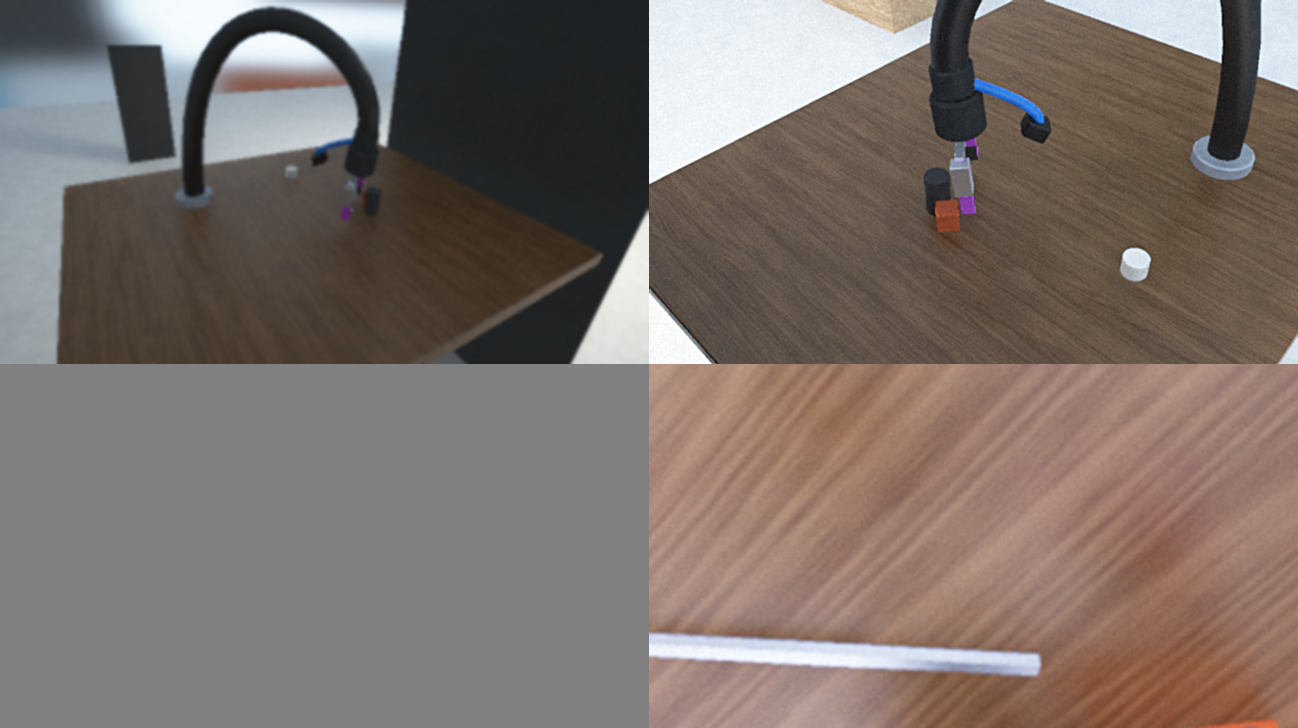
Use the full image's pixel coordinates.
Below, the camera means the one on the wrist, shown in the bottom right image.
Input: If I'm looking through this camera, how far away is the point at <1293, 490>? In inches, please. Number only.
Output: 5.3
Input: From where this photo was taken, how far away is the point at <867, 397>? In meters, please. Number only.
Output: 0.120
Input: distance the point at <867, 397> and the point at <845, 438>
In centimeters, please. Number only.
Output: 0.7
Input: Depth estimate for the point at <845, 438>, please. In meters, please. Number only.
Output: 0.123
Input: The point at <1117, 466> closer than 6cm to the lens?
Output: No.
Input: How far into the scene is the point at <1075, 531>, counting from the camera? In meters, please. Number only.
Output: 0.133
